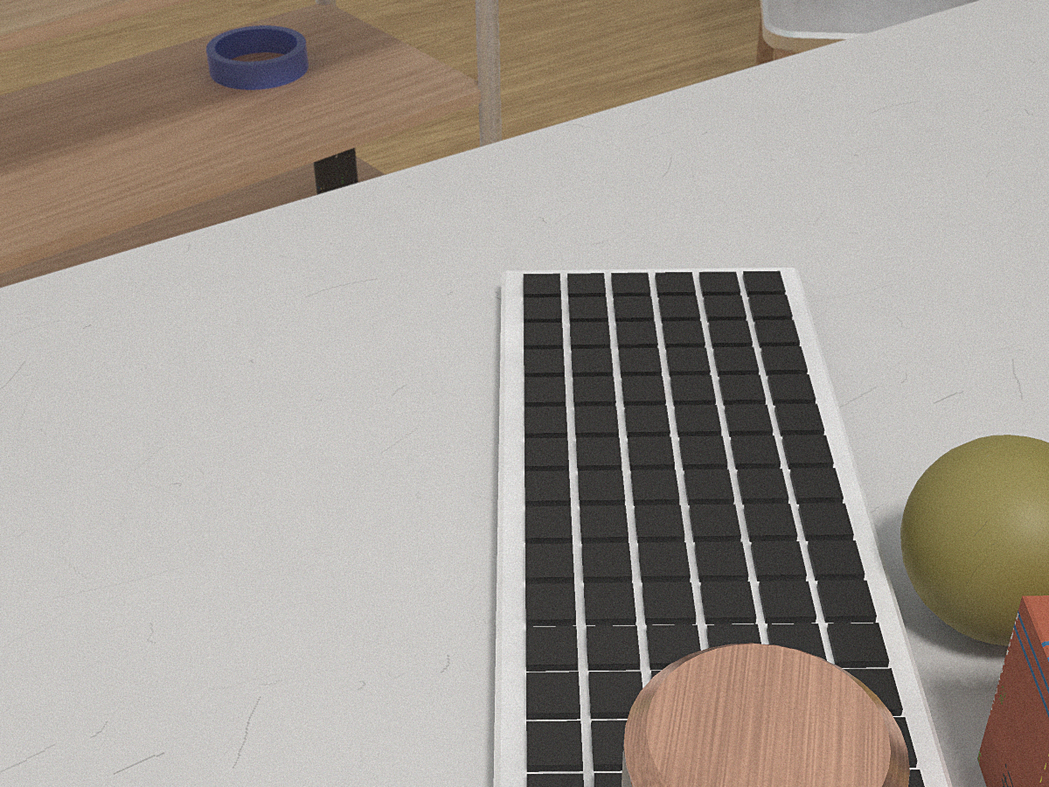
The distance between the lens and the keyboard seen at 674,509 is 49.2 cm.
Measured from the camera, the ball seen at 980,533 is 42.6 cm away.
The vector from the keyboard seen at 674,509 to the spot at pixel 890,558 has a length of 7.8 cm.
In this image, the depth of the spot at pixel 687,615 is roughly 45.1 cm.
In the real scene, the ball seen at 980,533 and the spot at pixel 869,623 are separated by 4.7 cm, point to point.
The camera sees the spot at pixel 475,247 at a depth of 66.6 cm.
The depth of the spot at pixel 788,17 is 196.3 cm.
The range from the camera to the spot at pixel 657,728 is 26.6 cm.
